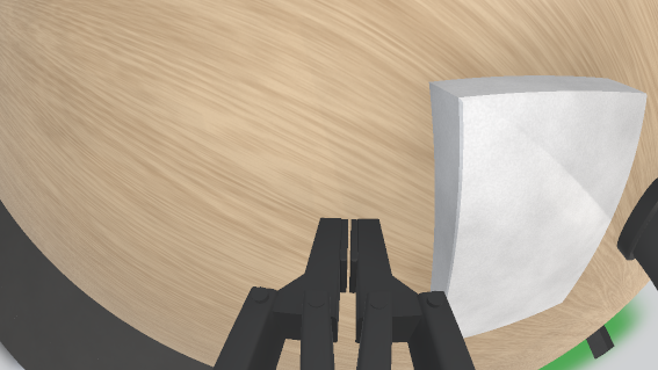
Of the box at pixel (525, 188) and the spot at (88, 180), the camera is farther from the spot at (88, 180).
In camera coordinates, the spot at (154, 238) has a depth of 5.2 inches.
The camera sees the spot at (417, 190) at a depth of 3.9 inches.
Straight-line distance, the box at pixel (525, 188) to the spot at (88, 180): 9.2 inches.
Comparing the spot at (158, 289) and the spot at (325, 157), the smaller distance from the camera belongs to the spot at (325, 157).
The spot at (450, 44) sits 2.7 inches from the camera.
